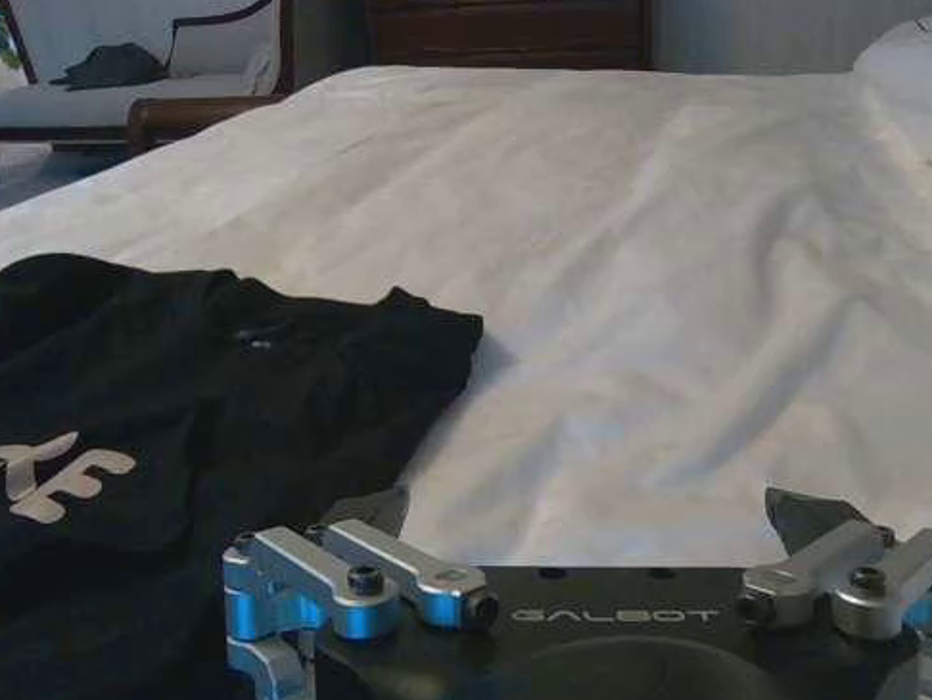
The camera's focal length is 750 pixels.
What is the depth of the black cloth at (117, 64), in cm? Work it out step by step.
Actual size ≈ 41.9 cm
Opposite edges: (66, 69), (160, 61)
Size in pixels = √((160 - 66)² + (69 - 61)²) = 94 px
Distance from the camera = focal length · actual size / size in pixels = 750 · 41.9 / 94 = 334.3 cm
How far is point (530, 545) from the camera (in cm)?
33.2
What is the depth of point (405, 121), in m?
1.058
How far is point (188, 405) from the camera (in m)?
0.431
